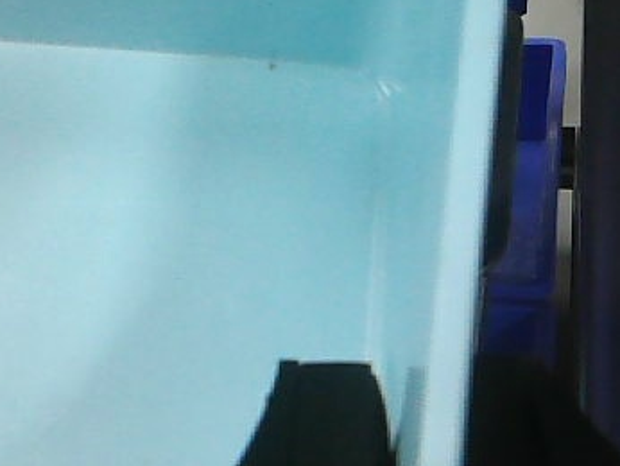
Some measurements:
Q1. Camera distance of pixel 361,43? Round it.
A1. 8 inches, roughly.

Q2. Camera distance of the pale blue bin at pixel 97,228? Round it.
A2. 9 inches, roughly.

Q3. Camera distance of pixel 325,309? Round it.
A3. 8 inches, roughly.

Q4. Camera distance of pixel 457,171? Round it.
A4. 4 inches, roughly.

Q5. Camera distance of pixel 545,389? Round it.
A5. 4 inches, roughly.

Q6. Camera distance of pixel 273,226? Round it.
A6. 8 inches, roughly.

